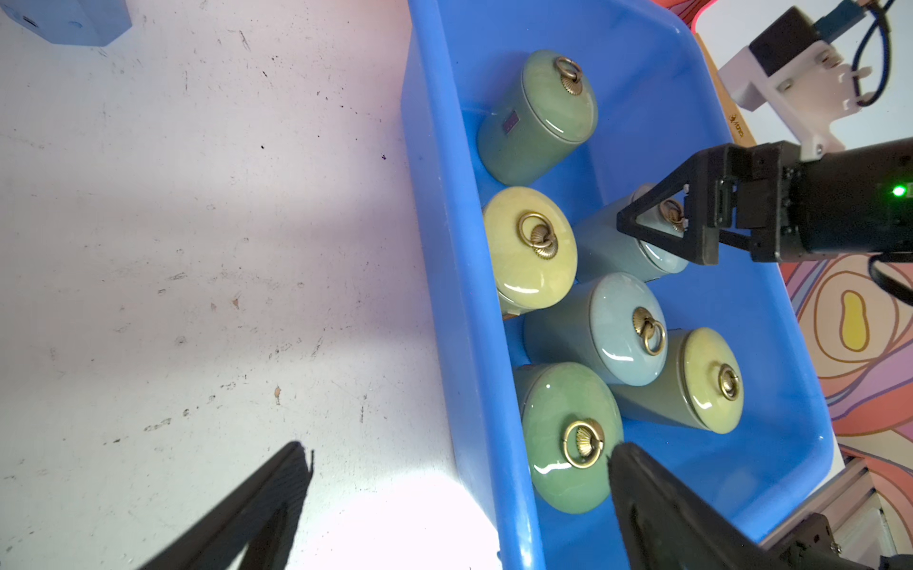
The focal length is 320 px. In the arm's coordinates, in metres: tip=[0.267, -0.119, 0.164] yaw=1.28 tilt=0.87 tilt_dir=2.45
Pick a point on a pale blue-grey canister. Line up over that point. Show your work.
Pale blue-grey canister: pixel (607, 246)
Where the gripper would land: (367, 419)
Offset right in the image ≈ 0.191 m
Offset up in the image ≈ 0.134 m
Image right, in the arm's axes = (cos(yaw), sin(yaw)) = (cos(1.28), sin(1.28)) = (0.287, 0.958)
Image up, in the arm's axes = (-sin(yaw), cos(yaw)) = (-0.958, 0.287)
Move = offset right × image right + offset up × image up = 0.191 × (0.287, 0.958) + 0.134 × (-0.958, 0.287) = (-0.074, 0.221) m
Goal = tip + move = (0.267, -0.119) + (-0.074, 0.221) = (0.193, 0.102) m
Distance to move = √((-0.074)² + 0.221²) = 0.233 m
Lined up before the move (within 0.02 m)? 0.233 ≥ 0.02, so no
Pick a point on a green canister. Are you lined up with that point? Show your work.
Green canister: pixel (568, 434)
Where the gripper would land: (367, 419)
Offset right in the image ≈ 0.100 m
Offset up in the image ≈ -0.004 m
Image right, in the arm's axes = (cos(yaw), sin(yaw)) = (cos(1.28), sin(1.28)) = (0.287, 0.958)
Image up, in the arm's axes = (-sin(yaw), cos(yaw)) = (-0.958, 0.287)
Move = offset right × image right + offset up × image up = 0.100 × (0.287, 0.958) + (-0.004) × (-0.958, 0.287) = (0.033, 0.095) m
Goal = tip + move = (0.267, -0.119) + (0.033, 0.095) = (0.300, -0.024) m
Distance to move = √(0.033² + 0.095²) = 0.101 m
Lined up (within 0.02 m)? 0.101 ≥ 0.02, so no
